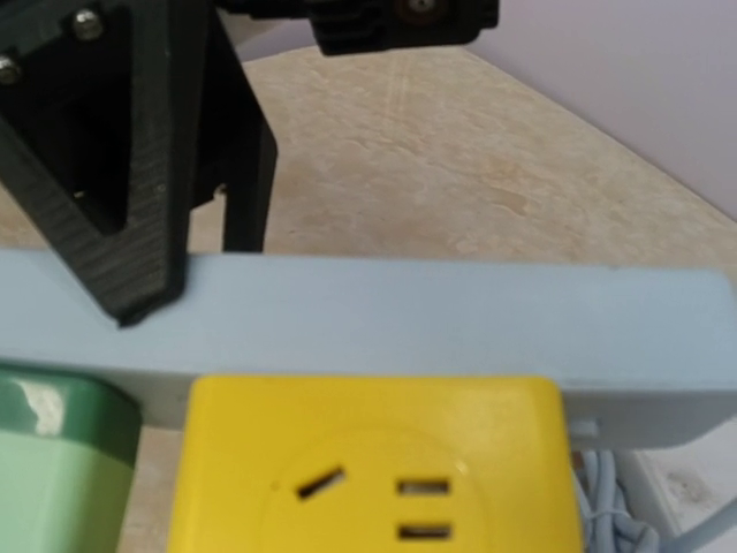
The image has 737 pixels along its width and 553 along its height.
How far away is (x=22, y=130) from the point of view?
120 millimetres

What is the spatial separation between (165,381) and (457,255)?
0.355 metres

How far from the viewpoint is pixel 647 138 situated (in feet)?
1.872

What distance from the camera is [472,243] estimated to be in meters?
0.449

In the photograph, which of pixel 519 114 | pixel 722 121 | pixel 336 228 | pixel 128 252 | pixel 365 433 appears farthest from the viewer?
pixel 519 114

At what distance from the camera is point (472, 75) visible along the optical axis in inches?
25.84

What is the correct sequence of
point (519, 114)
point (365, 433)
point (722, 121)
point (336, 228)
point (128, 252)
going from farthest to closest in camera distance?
point (519, 114)
point (722, 121)
point (336, 228)
point (128, 252)
point (365, 433)

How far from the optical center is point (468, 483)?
0.078 meters

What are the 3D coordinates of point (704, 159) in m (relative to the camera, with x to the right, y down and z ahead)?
(0.339, -0.116, 0.528)

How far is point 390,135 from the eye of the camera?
0.546m

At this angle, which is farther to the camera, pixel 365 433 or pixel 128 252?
pixel 128 252

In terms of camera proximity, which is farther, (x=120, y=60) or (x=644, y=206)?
(x=644, y=206)

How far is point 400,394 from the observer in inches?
3.42

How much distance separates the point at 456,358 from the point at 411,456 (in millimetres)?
22

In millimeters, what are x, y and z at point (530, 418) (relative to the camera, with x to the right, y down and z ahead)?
(25, 21, 84)

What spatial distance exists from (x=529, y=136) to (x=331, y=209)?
23.9cm

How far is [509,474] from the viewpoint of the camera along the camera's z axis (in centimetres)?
7.9

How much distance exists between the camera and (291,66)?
629mm

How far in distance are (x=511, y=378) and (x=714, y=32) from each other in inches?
21.30

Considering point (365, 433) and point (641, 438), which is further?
point (641, 438)

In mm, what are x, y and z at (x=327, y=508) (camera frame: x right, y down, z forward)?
(-5, 31, 77)

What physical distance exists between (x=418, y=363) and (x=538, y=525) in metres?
0.033

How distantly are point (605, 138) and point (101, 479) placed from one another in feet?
1.988
